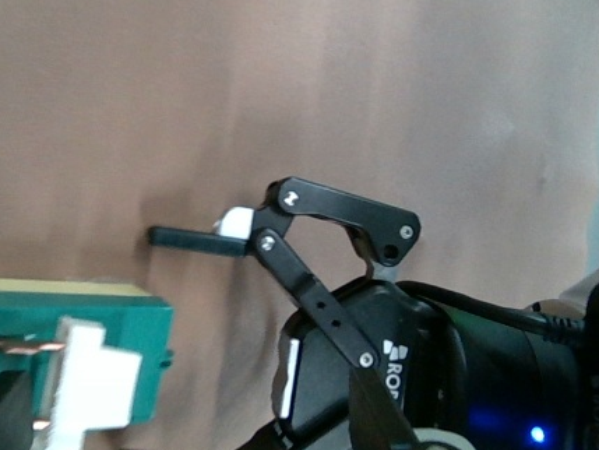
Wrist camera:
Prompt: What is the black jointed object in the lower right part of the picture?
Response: A robotic gripper

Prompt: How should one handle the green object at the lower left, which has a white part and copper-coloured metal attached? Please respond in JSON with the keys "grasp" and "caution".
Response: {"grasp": "Hold the green body gently by its sides", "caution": "Avoid pulling on or bending the copper-coloured metal"}

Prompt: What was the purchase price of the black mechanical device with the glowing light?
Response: The photo cannot show this.

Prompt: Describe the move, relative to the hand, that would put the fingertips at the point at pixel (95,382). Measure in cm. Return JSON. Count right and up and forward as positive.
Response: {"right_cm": -2.9, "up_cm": -0.1, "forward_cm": -0.1}

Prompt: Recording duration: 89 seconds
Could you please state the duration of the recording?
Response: 89 seconds

